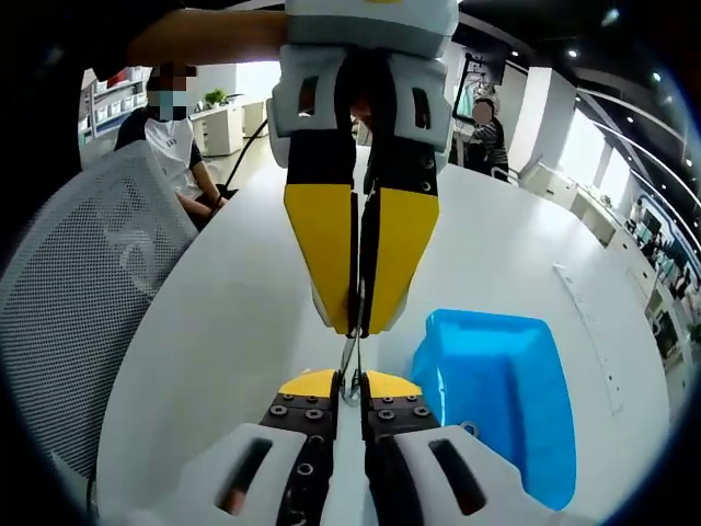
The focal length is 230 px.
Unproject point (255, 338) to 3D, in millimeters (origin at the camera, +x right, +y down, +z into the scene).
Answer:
(-79, 57, 170)

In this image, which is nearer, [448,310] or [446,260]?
[448,310]

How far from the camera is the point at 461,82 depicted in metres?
1.179

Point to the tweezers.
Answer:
(352, 356)

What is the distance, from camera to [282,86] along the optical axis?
70 mm

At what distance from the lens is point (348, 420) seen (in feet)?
0.438

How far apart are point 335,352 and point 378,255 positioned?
0.411 feet

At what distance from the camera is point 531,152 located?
101.73 inches

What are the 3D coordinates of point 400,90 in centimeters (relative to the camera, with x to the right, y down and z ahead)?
(2.0, -7.4, 7.5)

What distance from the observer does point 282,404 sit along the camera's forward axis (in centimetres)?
7.3

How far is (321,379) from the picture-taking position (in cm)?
9.9

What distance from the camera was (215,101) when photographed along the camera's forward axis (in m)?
2.305

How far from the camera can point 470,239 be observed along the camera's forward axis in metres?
0.317

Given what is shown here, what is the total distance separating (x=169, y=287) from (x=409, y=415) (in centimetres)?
24.7

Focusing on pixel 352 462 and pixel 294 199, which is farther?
pixel 352 462

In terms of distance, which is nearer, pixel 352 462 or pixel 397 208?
pixel 397 208

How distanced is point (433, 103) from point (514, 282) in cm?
27.5

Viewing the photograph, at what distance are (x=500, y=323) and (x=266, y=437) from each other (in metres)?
0.169
